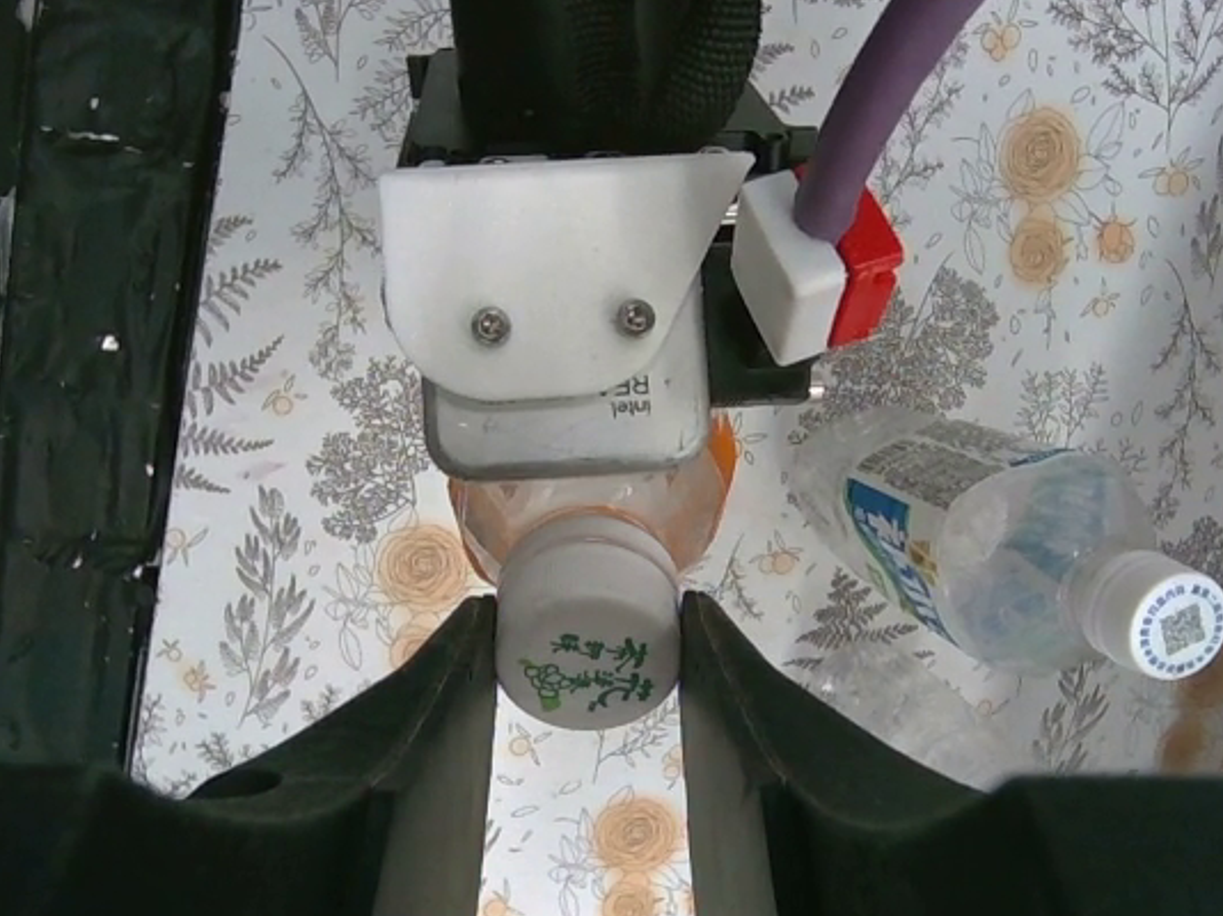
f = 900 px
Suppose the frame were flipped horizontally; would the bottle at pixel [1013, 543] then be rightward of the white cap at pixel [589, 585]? No.
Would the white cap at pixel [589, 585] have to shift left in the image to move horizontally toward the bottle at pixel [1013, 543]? No.
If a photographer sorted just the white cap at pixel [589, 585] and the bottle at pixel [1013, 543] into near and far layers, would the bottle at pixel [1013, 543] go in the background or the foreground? The background.
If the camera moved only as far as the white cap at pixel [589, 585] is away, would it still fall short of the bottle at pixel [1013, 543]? Yes.
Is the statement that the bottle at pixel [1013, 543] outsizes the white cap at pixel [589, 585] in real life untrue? No.
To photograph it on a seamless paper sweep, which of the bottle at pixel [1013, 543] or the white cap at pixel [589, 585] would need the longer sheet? The bottle.
